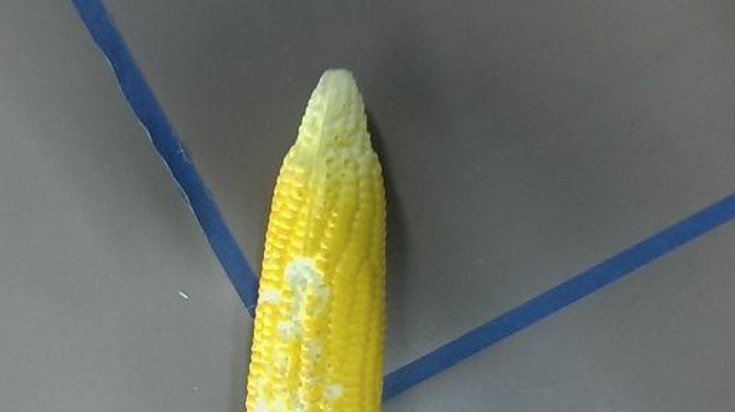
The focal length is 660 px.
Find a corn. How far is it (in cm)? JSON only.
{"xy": [313, 404], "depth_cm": 22.4}
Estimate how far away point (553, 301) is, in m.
0.28
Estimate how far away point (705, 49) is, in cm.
26.4
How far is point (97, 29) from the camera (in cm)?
25.3
